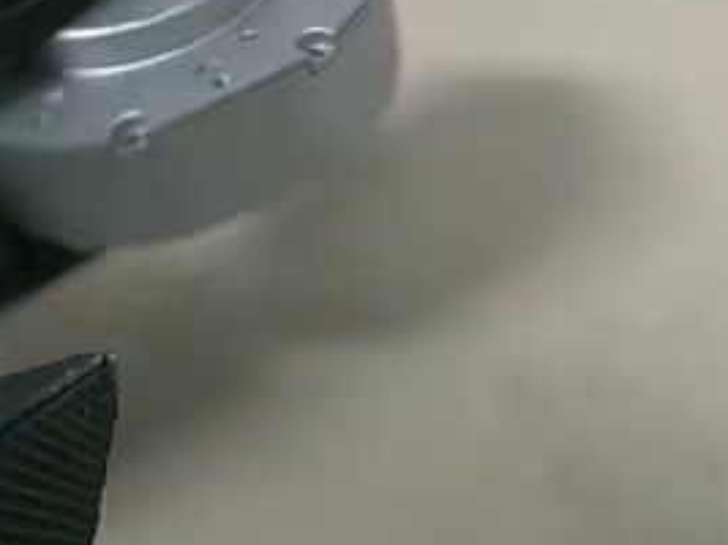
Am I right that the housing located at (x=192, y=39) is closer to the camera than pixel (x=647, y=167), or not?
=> Yes.
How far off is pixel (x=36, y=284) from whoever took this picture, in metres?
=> Looks like 0.204 m.
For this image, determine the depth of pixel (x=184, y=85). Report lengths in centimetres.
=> Approximately 16.7 cm.
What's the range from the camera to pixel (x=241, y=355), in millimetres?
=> Looks like 231 mm.
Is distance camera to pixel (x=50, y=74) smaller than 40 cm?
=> Yes.
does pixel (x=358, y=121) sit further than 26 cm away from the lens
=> No.
